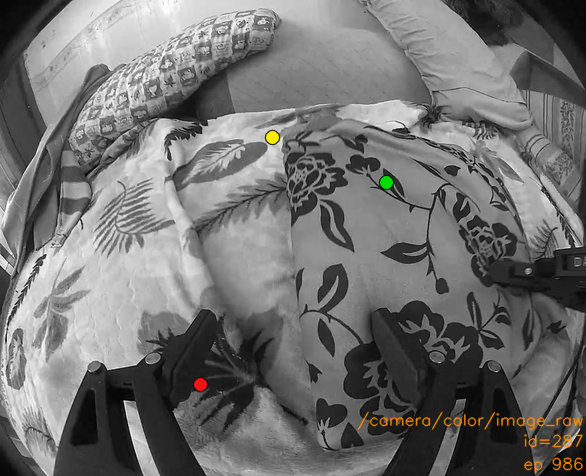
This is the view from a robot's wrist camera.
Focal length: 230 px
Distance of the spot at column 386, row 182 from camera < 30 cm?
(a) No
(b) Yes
(b) Yes
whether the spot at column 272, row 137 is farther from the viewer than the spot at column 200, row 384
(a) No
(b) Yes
(b) Yes
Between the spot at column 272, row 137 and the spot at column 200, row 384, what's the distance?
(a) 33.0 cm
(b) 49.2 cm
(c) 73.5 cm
(a) 33.0 cm
